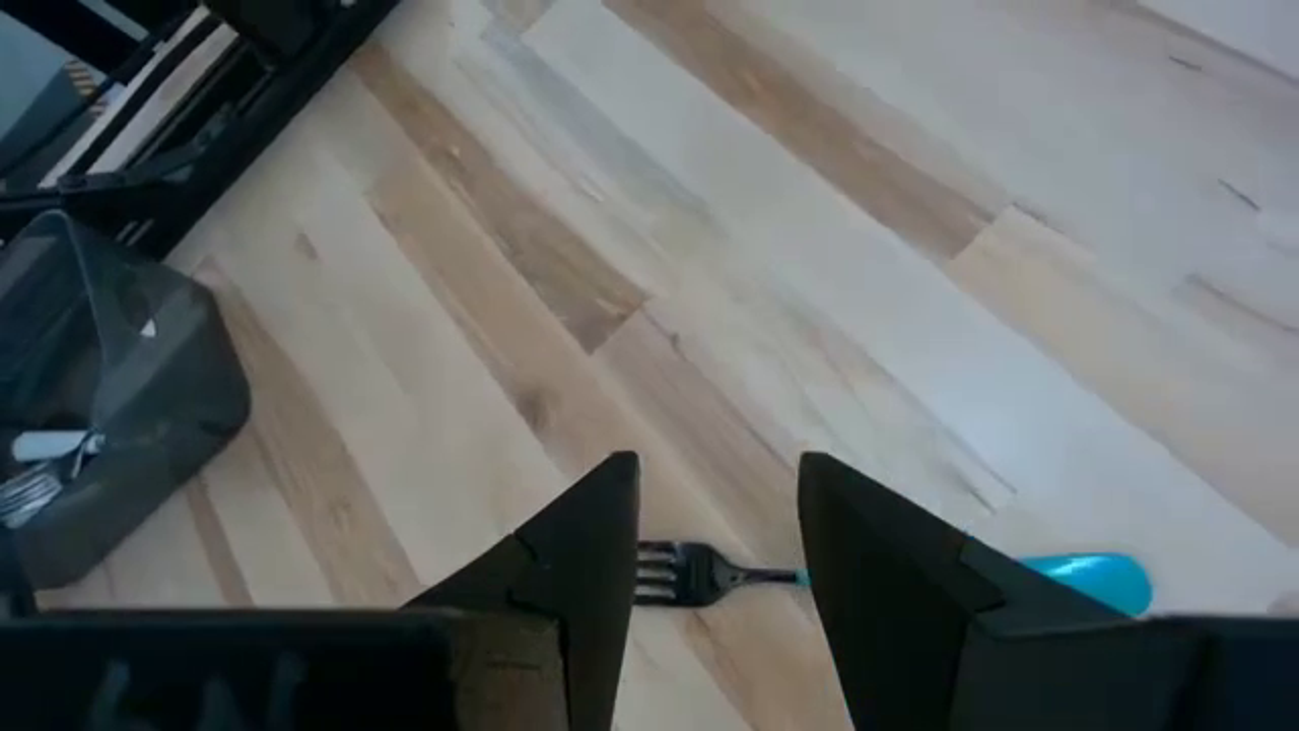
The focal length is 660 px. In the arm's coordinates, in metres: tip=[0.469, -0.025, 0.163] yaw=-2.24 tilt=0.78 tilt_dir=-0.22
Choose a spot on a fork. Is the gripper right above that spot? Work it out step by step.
Fork: at (687, 575)
Where the gripper would land: (859, 545)
Offset right in the picture ~ -0.068 m
Offset up in the picture ~ -0.011 m
Picture right, in the arm's axes = (cos(yaw), sin(yaw)) = (cos(-2.24), sin(-2.24)) = (-0.620, -0.784)
Picture up, in the arm's axes = (-sin(yaw), cos(yaw)) = (0.784, -0.620)
Move = offset right * picture right + offset up * picture up = -0.068 * (-0.620, -0.784) + (-0.011) * (0.784, -0.620) = (0.034, 0.060) m
Target = tip + move = (0.469, -0.025) + (0.034, 0.060) = (0.503, 0.035) m
Length of the move = sqrt(0.034**2 + 0.060**2) = 0.069 m
Lined up (within 0.02 m)? 0.069 >= 0.02, so no
